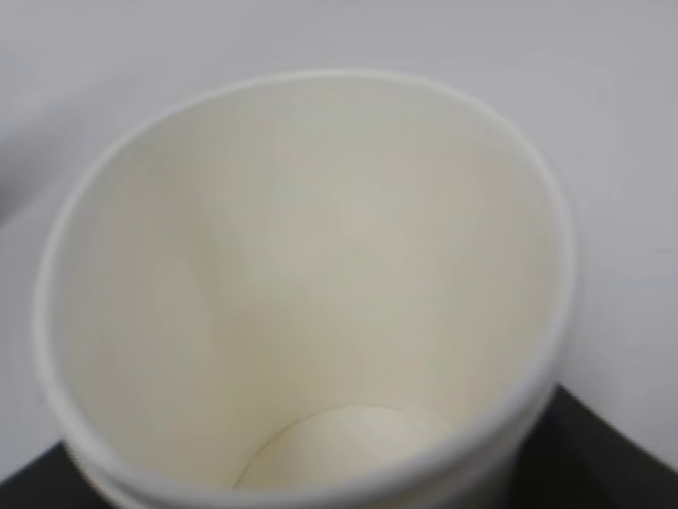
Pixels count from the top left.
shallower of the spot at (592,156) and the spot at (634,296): spot at (634,296)
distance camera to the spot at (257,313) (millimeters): 131
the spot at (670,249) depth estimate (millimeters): 189
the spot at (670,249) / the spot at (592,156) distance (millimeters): 51
